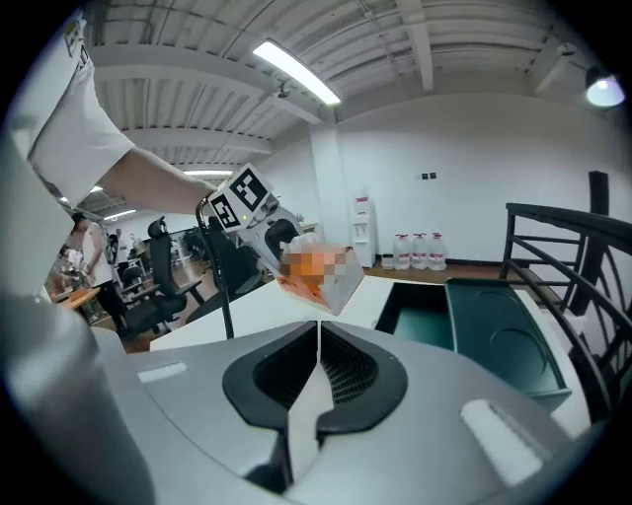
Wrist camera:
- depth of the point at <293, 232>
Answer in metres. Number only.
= 0.3
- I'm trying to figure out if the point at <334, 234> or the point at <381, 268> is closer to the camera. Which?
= point at <381, 268>
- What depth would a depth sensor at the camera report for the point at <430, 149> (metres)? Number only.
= 1.7
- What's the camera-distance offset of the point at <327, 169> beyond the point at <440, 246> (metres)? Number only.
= 0.8
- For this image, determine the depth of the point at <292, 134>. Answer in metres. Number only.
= 3.1
